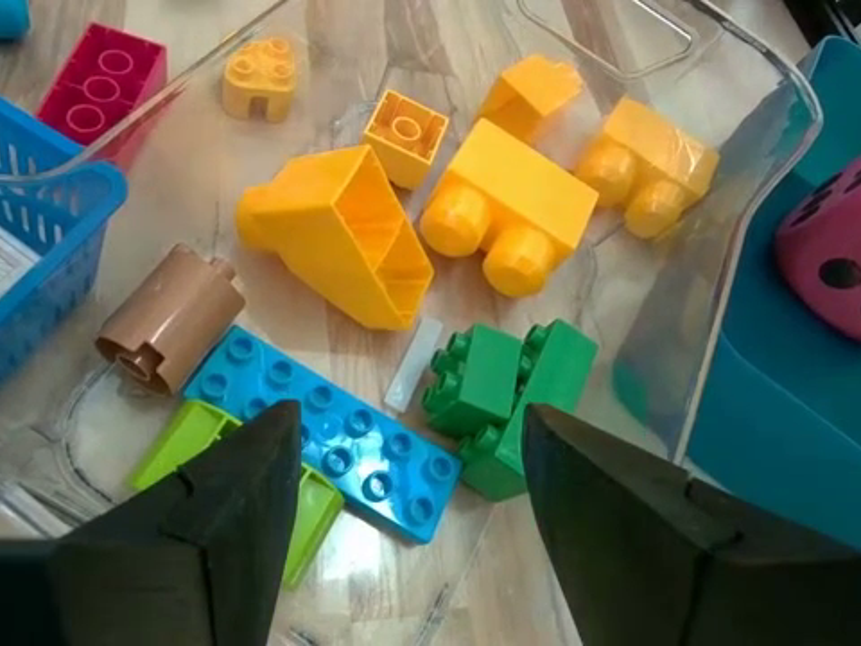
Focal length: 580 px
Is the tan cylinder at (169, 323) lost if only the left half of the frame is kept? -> No
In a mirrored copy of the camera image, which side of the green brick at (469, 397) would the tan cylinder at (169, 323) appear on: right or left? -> Right
